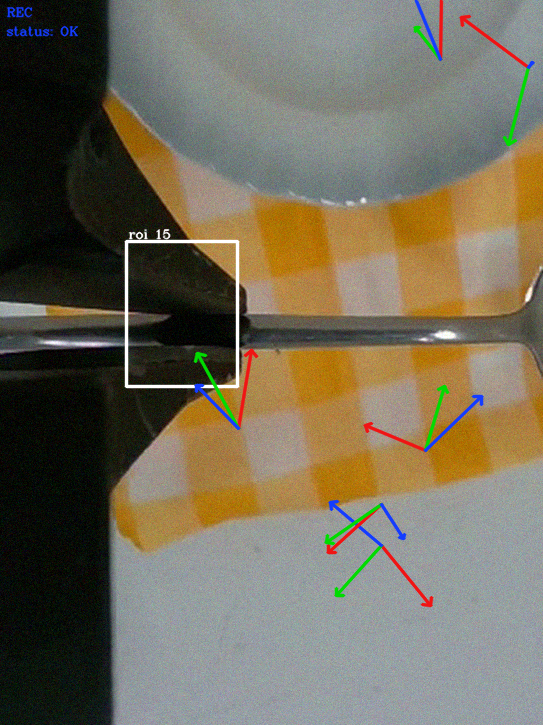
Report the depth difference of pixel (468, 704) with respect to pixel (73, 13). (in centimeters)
33.5
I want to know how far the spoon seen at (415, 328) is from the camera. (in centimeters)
13.9
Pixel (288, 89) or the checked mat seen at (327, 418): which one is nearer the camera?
pixel (288, 89)
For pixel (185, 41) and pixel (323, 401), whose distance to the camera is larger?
pixel (323, 401)
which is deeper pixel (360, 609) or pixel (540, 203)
pixel (360, 609)
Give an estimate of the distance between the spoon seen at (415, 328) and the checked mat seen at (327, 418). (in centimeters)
13.9
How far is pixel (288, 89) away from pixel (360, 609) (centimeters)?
24.3
